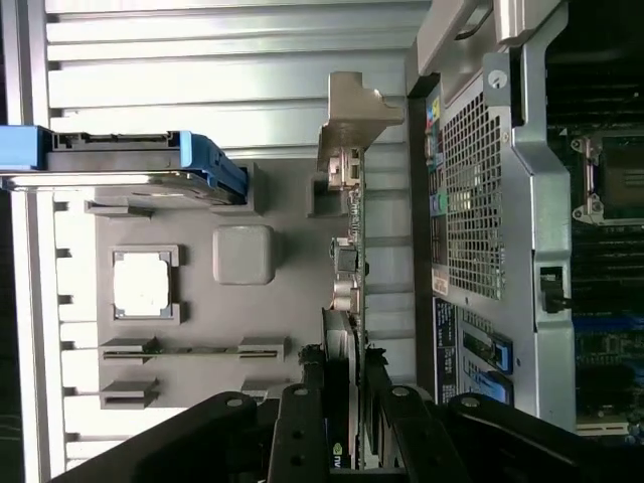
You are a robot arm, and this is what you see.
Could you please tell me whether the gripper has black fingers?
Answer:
Yes, the gripper's fingers are black.
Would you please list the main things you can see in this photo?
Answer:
I can see a black gripper, a circuit board with a metal bracket, a drive with blue parts, a square silver chip, a grey holder plate and an open metal computer case.
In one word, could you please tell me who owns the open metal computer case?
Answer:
Unknown
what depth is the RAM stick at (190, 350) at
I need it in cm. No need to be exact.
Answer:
about 32 centimeters
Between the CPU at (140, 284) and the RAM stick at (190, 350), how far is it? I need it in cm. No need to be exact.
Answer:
about 7 centimeters
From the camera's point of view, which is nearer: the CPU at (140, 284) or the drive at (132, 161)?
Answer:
the drive
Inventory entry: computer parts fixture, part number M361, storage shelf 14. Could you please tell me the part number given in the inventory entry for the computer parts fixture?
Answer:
The part number given for the computer parts fixture is M361.
